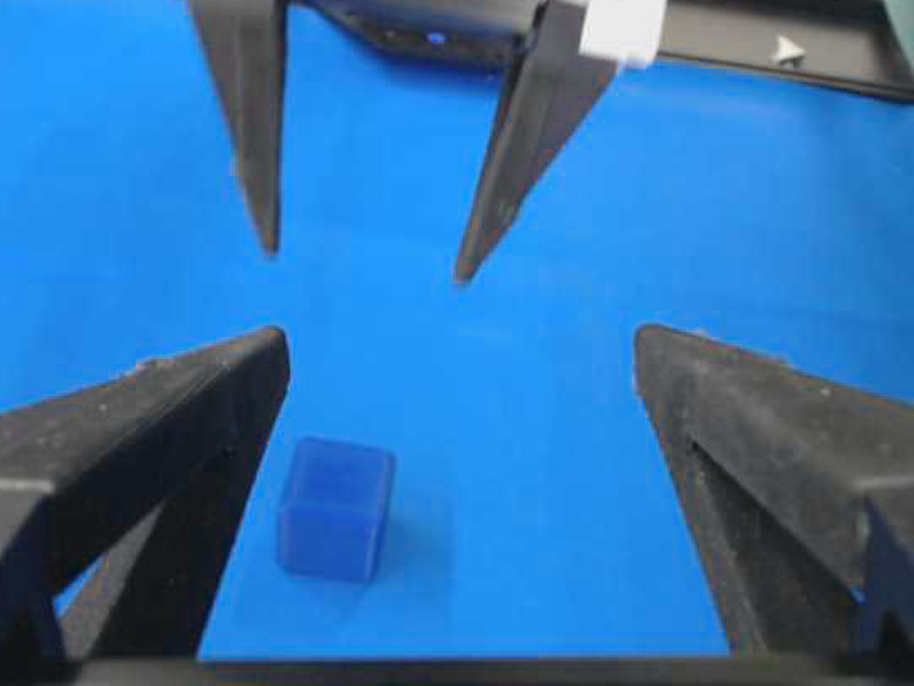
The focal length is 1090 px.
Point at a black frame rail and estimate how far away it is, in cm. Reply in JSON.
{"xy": [789, 22], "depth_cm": 82.9}
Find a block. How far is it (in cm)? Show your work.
Pixel: (337, 509)
Edges: (281, 501), (385, 520)
Span in the image = √((385 - 281)² + (520 - 501)²) = 106 px
Physical span ≈ 3.8 cm
Depth = focal length × physical span / span in the image = 1090 × 3.8 / 106 = 39.1 cm
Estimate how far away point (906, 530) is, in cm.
8.1
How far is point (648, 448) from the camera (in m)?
0.510
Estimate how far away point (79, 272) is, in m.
0.523
